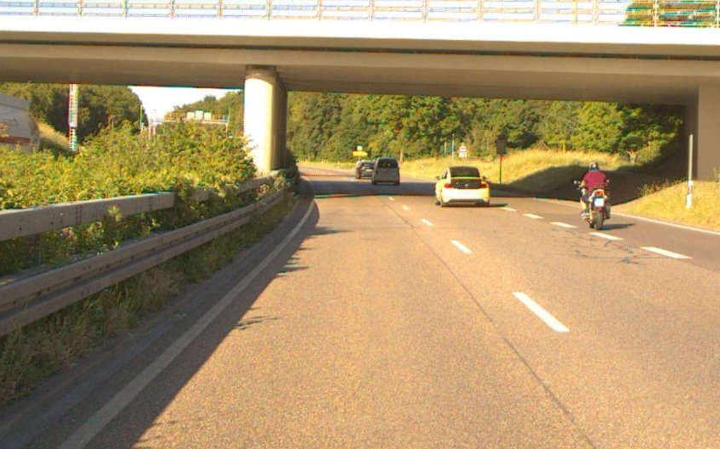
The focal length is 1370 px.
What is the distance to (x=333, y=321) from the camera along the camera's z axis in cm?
1355

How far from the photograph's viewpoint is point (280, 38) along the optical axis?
181 feet

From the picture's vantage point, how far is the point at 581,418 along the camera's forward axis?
27.3 ft

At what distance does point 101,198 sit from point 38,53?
166 ft

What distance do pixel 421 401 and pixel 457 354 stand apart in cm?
234

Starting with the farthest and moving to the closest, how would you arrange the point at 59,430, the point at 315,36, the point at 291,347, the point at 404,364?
the point at 315,36 → the point at 291,347 → the point at 404,364 → the point at 59,430

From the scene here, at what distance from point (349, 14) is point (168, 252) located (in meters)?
37.8

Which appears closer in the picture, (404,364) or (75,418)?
(75,418)

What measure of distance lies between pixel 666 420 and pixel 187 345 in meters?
4.84

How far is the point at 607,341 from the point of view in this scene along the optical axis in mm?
12046

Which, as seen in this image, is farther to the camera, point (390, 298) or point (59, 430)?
point (390, 298)

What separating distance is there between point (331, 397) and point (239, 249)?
1418 centimetres

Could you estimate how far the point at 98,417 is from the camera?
8367 mm

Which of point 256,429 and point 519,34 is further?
point 519,34

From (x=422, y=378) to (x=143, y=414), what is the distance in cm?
230

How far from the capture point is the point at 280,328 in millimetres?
13080

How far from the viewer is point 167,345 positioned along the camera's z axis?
1174cm

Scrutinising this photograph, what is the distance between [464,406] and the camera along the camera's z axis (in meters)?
8.76

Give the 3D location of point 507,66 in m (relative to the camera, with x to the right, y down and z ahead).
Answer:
(5.72, -5.88, 53.11)

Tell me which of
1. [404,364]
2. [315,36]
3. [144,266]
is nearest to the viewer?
[404,364]

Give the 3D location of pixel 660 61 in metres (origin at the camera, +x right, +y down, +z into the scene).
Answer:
(11.23, -5.82, 50.70)

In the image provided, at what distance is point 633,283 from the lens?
18.0 meters

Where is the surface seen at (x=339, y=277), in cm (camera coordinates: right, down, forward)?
(-28, 68, 1884)
